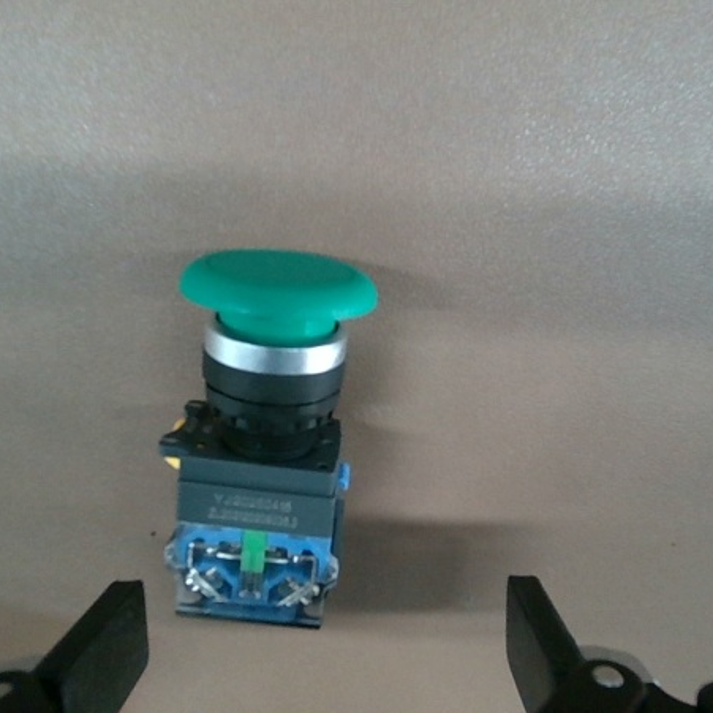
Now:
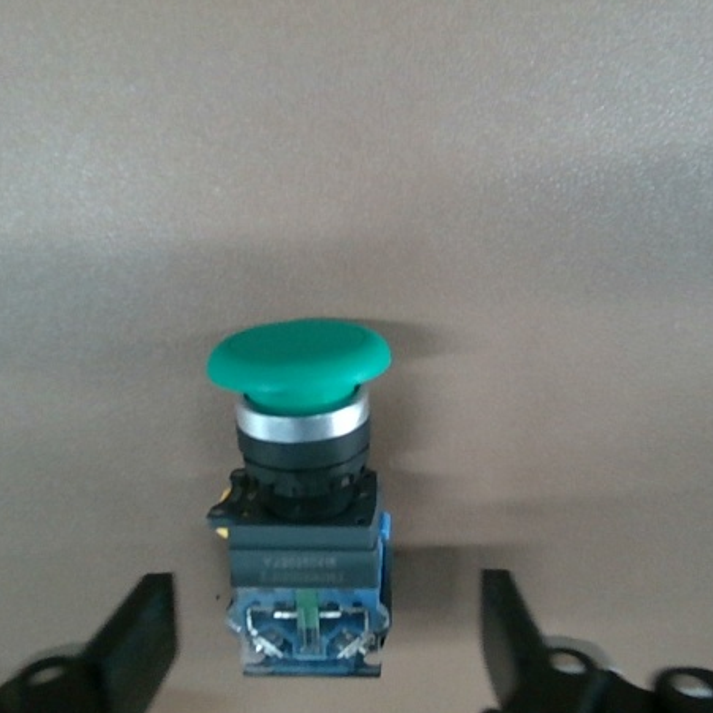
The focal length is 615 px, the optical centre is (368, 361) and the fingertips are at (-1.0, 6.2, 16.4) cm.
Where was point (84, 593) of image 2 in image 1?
[7, 515]
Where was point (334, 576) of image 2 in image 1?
[287, 520]
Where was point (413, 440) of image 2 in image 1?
[382, 393]
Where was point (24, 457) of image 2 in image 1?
out of view
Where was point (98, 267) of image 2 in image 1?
[67, 161]
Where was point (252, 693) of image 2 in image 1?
[181, 633]
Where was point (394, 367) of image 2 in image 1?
[377, 312]
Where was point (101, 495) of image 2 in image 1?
[39, 412]
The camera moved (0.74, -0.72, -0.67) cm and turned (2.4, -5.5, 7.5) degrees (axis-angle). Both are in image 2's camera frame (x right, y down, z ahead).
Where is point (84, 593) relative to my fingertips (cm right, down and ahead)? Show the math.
Same point in image 1: (7, 515)
Lens distortion: small, but the point shifts too little to triangulate reliably
Depth by eye ~ 16.9 cm
Right of the camera ~ -7.9 cm
Down from the camera ~ 6.5 cm
From the fingertips = (right, down, depth) - fingertips = (-7.9, 6.5, 16.9) - (-1.0, 6.2, 16.4) = (-6.9, 0.3, 0.5) cm
Between the fingers? no
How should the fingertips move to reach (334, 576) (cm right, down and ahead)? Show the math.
Same point in image 1: (287, 520)
Lens distortion: small
With the camera's turn undone = (287, 520) rotated by (-2.4, 5.5, -7.5) degrees = (369, 552)
Shift in x = 369 - 334 = 35 px
Pixels from centre = 369 - 368 = 1 px
Depth = (focal length * move right - pixels from centre * move ahead) / shift = (615 * 0.74 - 1 * (-0.67)) / 35 = (455.1 - (-0.67)) / 35 = 455.77 / 35 = 13.0 cm
Right of the camera = (x - centre x) * depth / focal length = (334 - 368) * 13.0 / 615 = -0.7 cm
Down from the camera = (y - centre y) * depth / focal length = (576 - 361) * 13.0 / 615 = 4.5 cm
From the fingertips = (right, down, depth) - fingertips = (-0.7, 4.5, 13.0) - (-1.0, 6.2, 16.4) = (0.3, -1.7, -3.4) cm
Between the fingers? no
